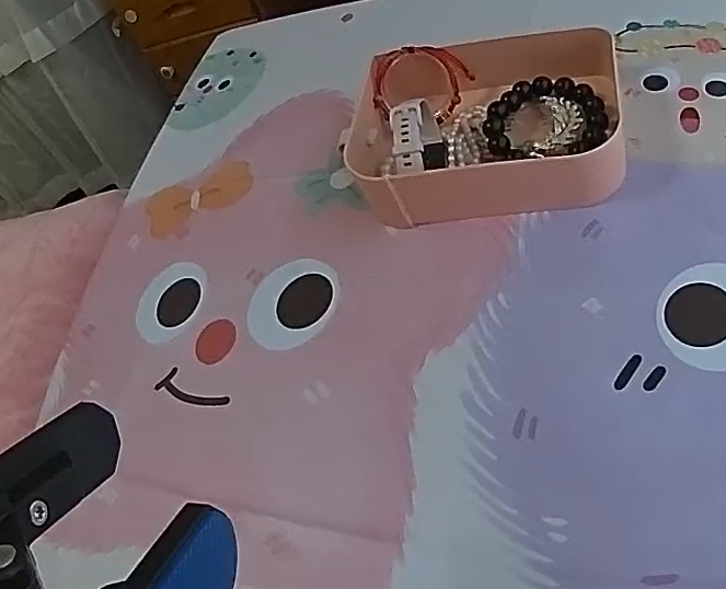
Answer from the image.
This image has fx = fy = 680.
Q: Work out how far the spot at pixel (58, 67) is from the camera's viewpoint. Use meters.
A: ~1.343 meters.
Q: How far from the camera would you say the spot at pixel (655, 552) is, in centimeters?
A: ~27.7 centimeters.
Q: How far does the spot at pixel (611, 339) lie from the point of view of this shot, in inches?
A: ~13.5 inches.
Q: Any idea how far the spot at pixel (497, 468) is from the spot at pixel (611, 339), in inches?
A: ~3.7 inches.
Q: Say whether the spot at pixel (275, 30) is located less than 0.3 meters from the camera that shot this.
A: Nope.
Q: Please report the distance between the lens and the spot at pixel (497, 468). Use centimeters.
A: ~33.3 centimeters.
